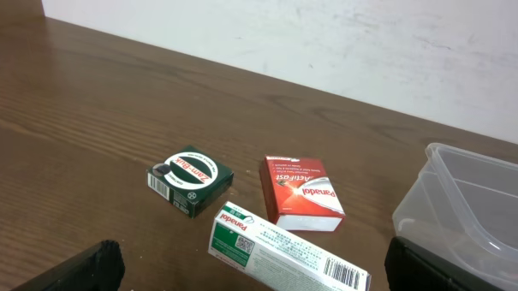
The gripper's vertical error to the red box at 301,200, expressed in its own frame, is 9.3 centimetres down.
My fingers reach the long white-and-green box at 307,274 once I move 4.4 centimetres right, 9.3 centimetres down and 7.1 centimetres forward.
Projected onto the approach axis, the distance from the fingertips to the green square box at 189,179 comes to 16.9 centimetres.
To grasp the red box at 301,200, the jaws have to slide right.
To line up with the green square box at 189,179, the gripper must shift left.
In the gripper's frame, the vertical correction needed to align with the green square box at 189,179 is 7.3 centimetres down.
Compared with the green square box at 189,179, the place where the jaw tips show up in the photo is lower.
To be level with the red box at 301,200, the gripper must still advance 16.2 centimetres.
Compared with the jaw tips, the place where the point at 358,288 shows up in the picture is lower.
